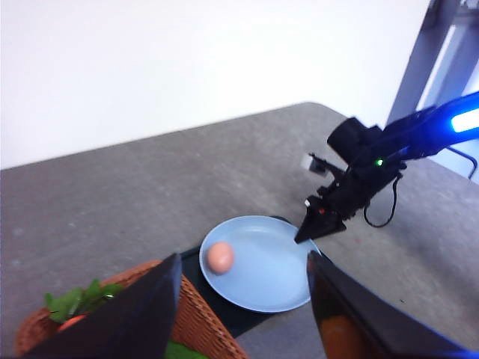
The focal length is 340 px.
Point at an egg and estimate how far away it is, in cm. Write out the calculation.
Pixel: (219, 256)
Endpoints: (220, 241), (220, 274)
Apparent span = 274 - 241 = 33 px
True span: about 5.2 cm
Depth = focal length * true span / apparent span = 340 * 5.2 / 33 = 53.6 cm
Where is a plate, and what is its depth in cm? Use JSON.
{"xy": [269, 268], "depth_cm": 56.5}
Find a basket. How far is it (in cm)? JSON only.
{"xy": [191, 321], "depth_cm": 43.1}
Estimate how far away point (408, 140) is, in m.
0.461
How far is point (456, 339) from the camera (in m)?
0.513
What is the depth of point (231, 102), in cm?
99.1
